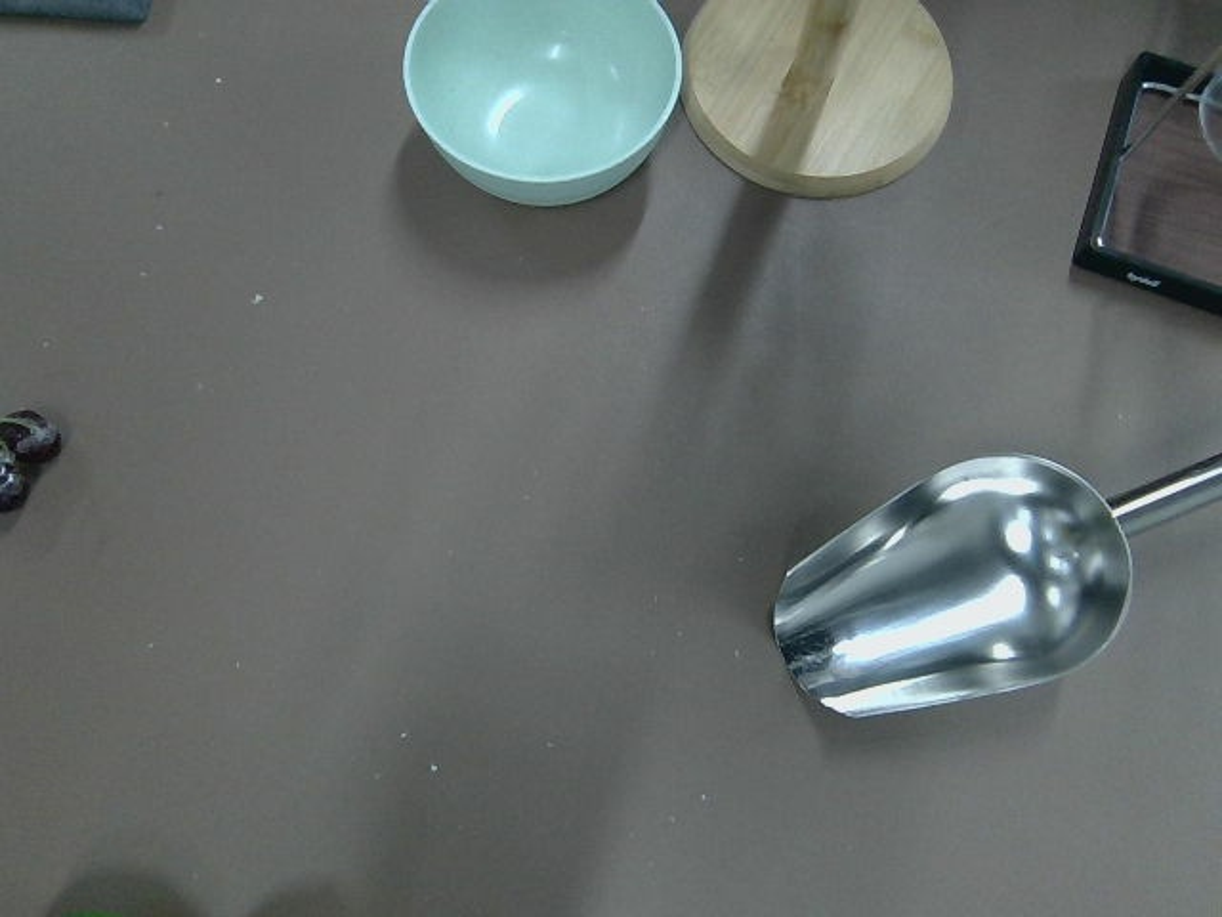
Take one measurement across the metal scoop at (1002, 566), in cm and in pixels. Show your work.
Actual size ≈ 9.7 cm
Edge pixels: (981, 459), (1026, 684)
Size in the image = √((1026 - 981)² + (684 - 459)²) = 229 px
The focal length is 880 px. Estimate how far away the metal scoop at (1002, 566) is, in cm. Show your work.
Distance = focal length × actual size / size in the image = 880 × 9.7 / 229 = 37.3 cm
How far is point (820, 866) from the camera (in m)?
0.375
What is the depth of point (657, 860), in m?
0.375
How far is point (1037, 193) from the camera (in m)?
0.472
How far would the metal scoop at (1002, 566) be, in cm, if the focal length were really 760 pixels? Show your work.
Distance = focal length × actual size / size in the image = 760 × 9.7 / 229 = 32.2 cm
